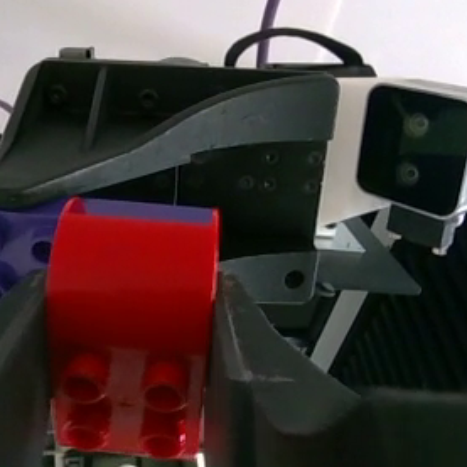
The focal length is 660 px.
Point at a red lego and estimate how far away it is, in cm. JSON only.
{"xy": [132, 272], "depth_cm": 12.5}
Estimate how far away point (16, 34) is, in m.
0.825
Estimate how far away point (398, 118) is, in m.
0.236
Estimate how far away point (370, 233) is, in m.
1.078
